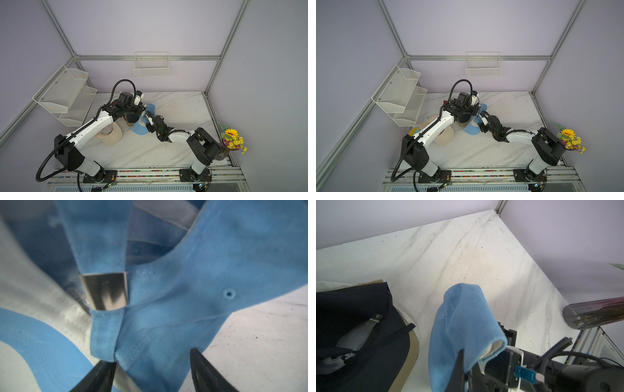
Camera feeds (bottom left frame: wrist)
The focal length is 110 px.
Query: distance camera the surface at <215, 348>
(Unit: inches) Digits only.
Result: 7
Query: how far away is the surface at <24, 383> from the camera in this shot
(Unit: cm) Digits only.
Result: 13
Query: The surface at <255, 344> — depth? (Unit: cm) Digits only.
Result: 20
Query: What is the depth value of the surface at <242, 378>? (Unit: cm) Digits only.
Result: 17
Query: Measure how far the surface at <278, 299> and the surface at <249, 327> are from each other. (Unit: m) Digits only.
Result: 0.12
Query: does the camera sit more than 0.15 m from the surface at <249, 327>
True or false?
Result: true
